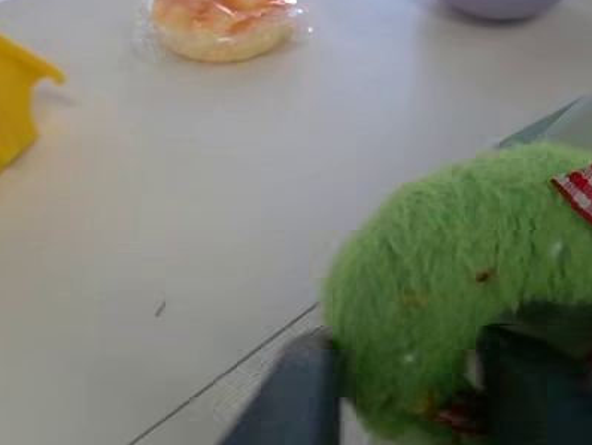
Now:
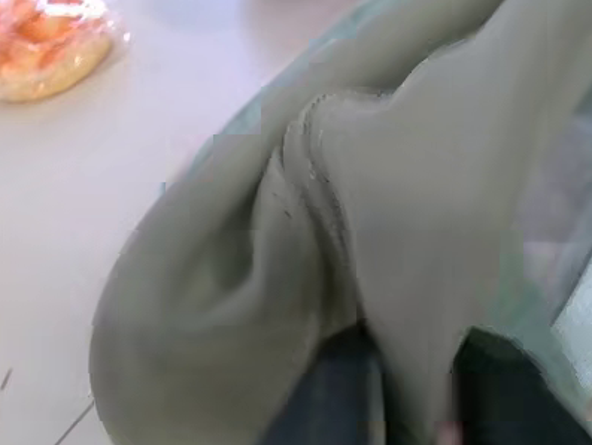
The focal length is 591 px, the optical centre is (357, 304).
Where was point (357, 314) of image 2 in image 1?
moved
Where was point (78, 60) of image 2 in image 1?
[266, 35]
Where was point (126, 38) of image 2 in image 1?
[309, 29]
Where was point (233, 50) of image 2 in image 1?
[409, 65]
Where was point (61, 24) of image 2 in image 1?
[259, 0]
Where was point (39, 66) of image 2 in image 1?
[231, 31]
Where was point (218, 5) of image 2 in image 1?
[397, 22]
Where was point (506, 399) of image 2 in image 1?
on the gripper
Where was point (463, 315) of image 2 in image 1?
moved
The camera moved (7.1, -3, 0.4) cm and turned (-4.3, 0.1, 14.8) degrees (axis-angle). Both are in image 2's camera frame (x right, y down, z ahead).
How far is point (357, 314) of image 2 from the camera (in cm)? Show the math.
Match in image 1: it moved, so can't triangulate
Depth ≈ 8.7 cm
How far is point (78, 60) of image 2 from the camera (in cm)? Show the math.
Match in image 1: (266, 35)
Lens distortion: small
Without the rotation = (266, 35) rotated by (4.3, -0.1, -14.8) degrees = (188, 14)
Disparity in x = 188 − 78 = 110 px
Pixels from centre = 188 − 357 = -169 px
Depth = (focal length × move right − pixels from centre × move ahead) ÷ disparity = (591 × 7.1 − (-169) × 0.4) ÷ 110 = (4196.1 − (-67.6)) ÷ 110 = 4263.7 ÷ 110 = 38.8 cm
